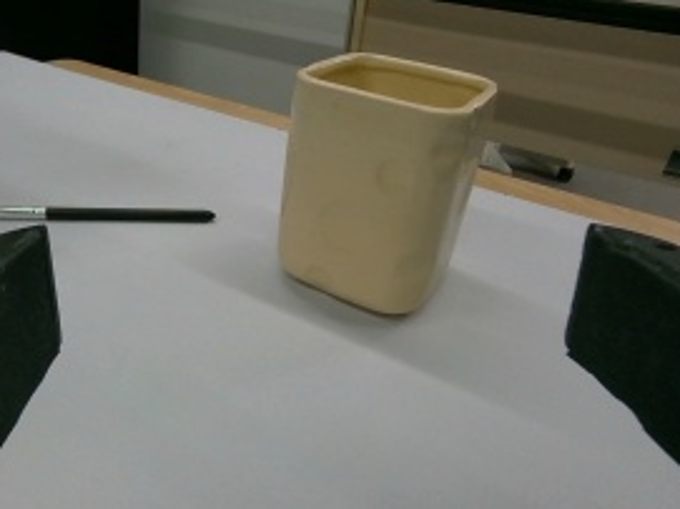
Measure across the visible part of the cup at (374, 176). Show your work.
Actual size ≈ 13.0 cm
Opposite edges: (344, 298), (403, 60)
Size in pixels = sqrt((403 - 344)^2 + (298 - 60)^2) = 245 px
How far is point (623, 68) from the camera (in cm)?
119.5
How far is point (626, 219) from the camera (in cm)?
42.4
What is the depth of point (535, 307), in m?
0.287
